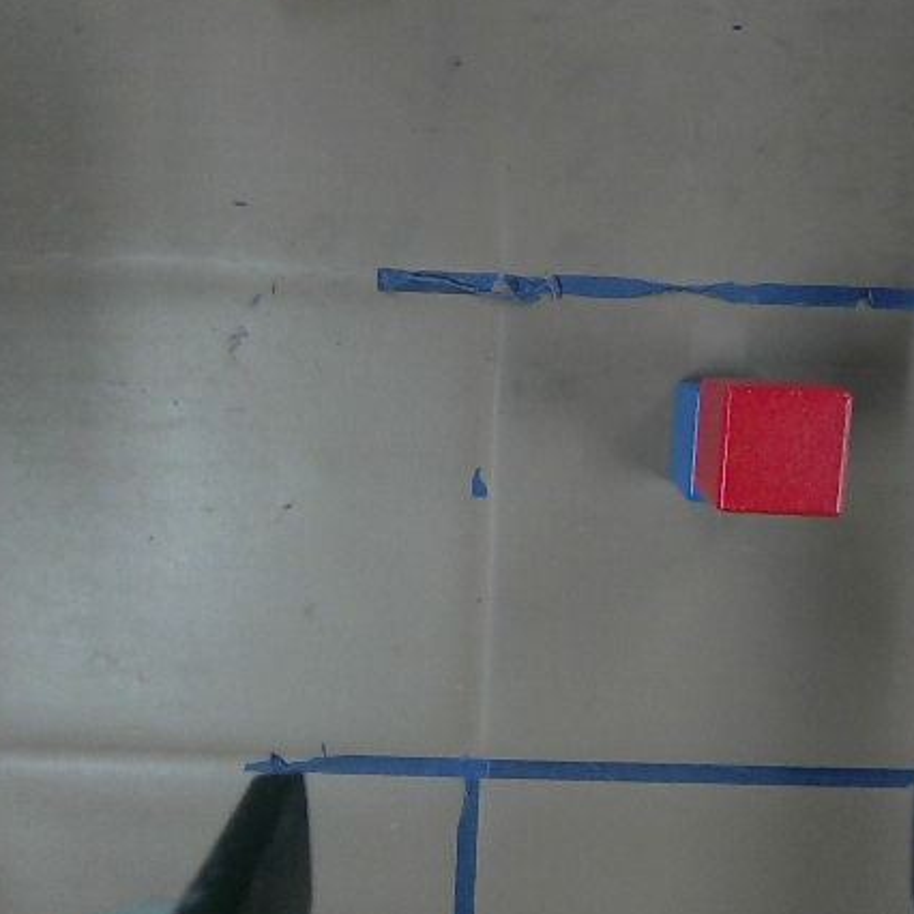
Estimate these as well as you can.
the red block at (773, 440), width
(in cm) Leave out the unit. 5.9
